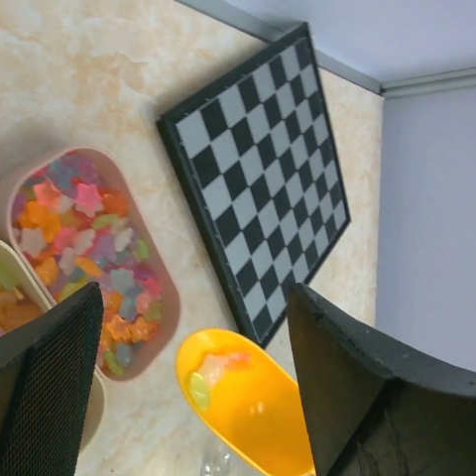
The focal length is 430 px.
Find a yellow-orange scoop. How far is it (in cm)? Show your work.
Location: (254, 416)
Opposite edges: (220, 436), (283, 369)
Apparent size = √((283 - 220)² + (436 - 369)²) = 92 px
Actual size ≈ 5.7 cm
Distance = focal length × actual size / apparent size = 430 × 5.7 / 92 = 26.6 cm
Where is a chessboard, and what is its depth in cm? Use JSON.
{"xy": [248, 138], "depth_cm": 48.4}
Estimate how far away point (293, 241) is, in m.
0.573
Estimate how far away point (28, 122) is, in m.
0.315
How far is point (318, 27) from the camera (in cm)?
58.6
